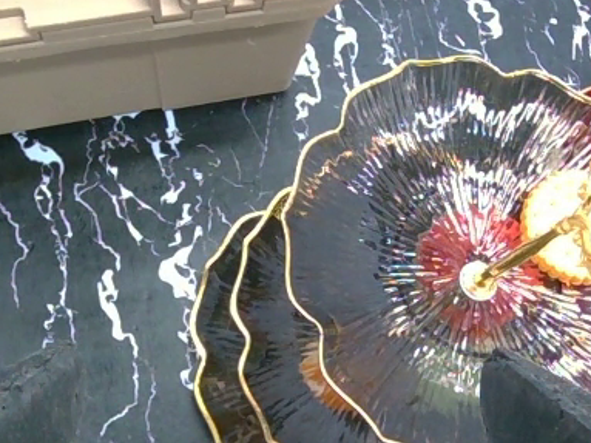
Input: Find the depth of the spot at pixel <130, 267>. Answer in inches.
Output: 19.5 inches.
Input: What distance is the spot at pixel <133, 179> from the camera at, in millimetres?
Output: 514 millimetres.
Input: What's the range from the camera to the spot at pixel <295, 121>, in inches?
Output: 21.5 inches.
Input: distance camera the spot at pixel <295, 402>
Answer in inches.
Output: 13.0 inches.
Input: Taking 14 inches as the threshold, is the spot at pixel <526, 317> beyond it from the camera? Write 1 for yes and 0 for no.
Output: 0
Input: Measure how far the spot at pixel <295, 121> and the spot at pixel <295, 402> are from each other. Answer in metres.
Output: 0.274 metres.
